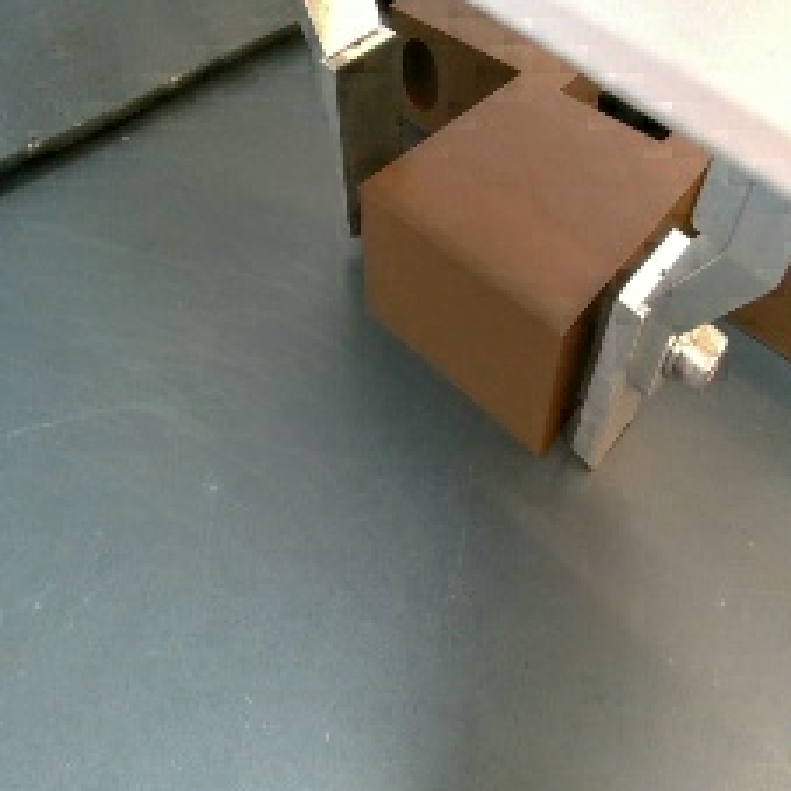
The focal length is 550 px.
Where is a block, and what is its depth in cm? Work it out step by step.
Location: (491, 246)
Opposite edges: (386, 172), (603, 292)
Span in pixels = sqrt((603 - 386)^2 + (292 - 172)^2) = 248 px
Real span ≈ 5.8 cm
Depth = focal length * real span / span in pixels = 550 * 5.8 / 248 = 12.9 cm
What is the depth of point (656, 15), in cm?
6.5
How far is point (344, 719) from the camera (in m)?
0.100
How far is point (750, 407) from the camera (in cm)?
14.2
